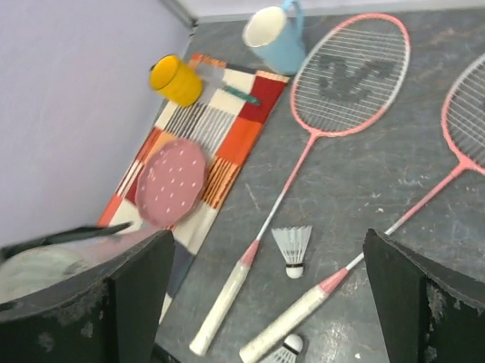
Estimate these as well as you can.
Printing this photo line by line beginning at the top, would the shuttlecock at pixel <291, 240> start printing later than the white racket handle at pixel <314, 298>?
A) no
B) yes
A
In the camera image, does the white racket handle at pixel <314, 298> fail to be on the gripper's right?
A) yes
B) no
B
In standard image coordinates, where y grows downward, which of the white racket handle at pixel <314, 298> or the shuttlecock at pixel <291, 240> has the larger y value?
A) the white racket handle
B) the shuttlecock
A
